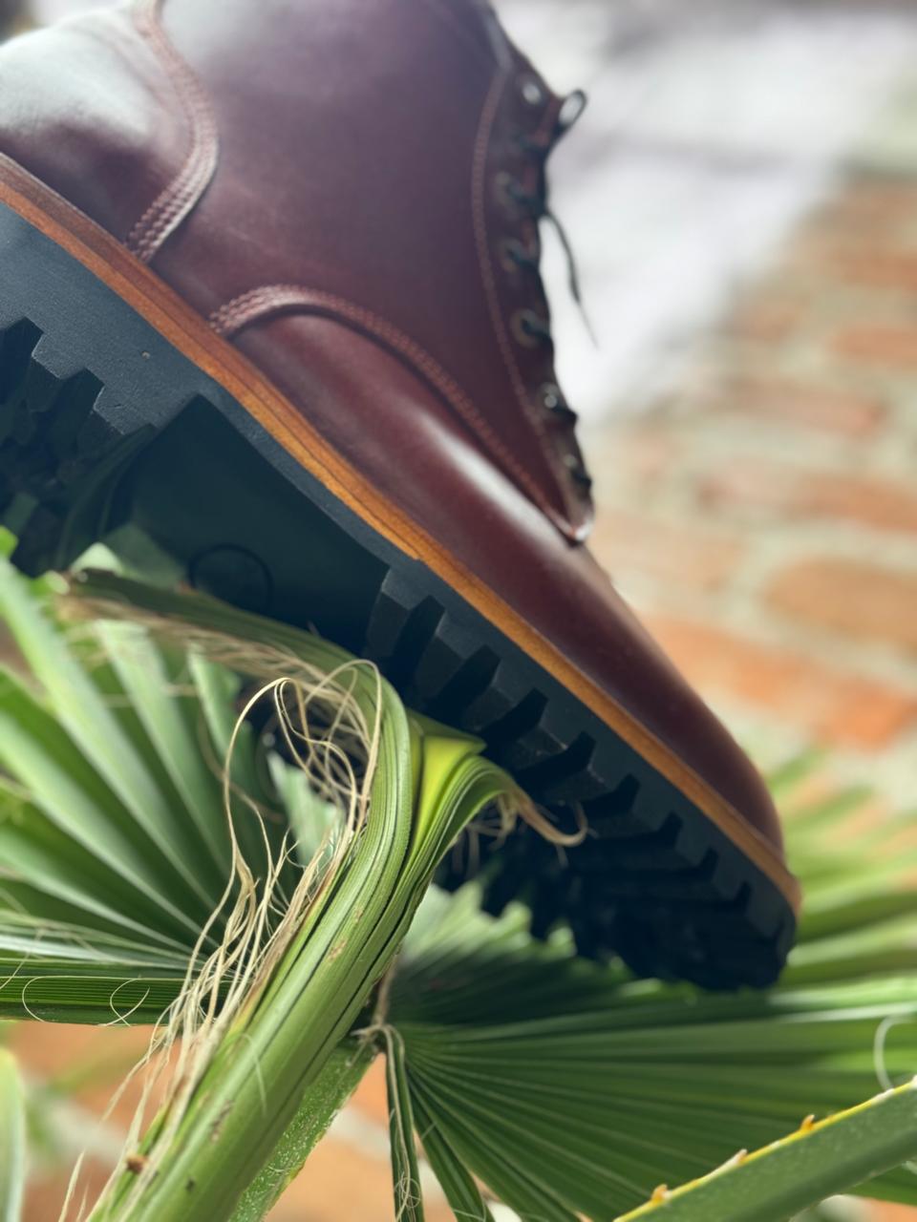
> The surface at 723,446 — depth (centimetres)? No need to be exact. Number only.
218
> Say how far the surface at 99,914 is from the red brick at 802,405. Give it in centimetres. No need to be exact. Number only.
127
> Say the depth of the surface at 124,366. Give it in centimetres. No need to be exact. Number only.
102
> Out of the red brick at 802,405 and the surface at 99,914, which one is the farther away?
red brick at 802,405
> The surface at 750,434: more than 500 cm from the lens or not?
no
